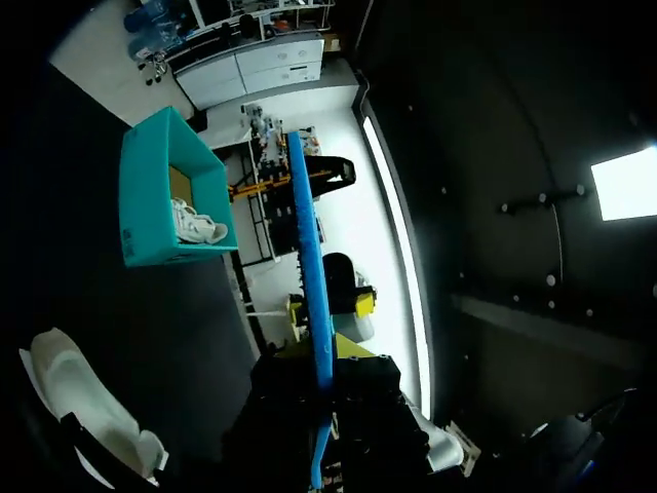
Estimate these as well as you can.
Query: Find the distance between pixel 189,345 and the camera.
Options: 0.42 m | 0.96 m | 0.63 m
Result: 0.42 m
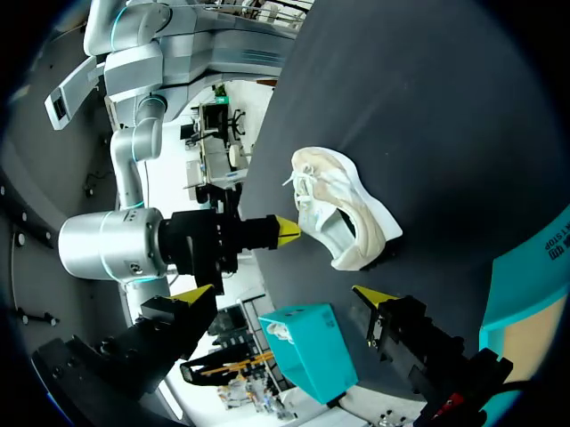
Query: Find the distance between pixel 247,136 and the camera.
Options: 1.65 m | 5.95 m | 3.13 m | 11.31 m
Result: 3.13 m
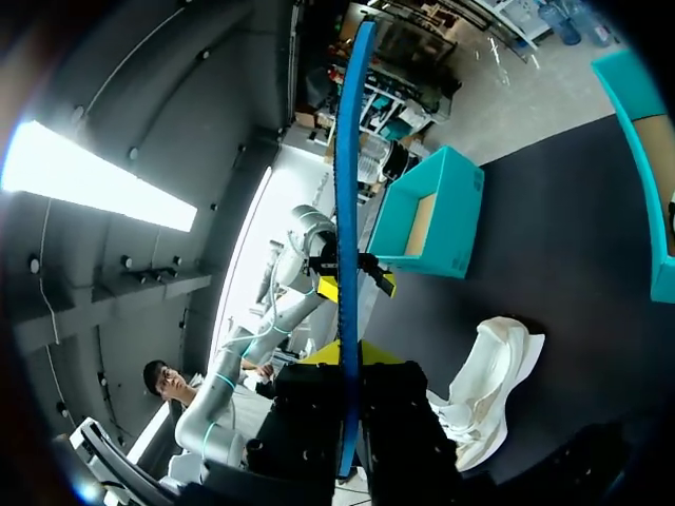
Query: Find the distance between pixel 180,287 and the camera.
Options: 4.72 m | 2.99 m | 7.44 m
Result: 2.99 m
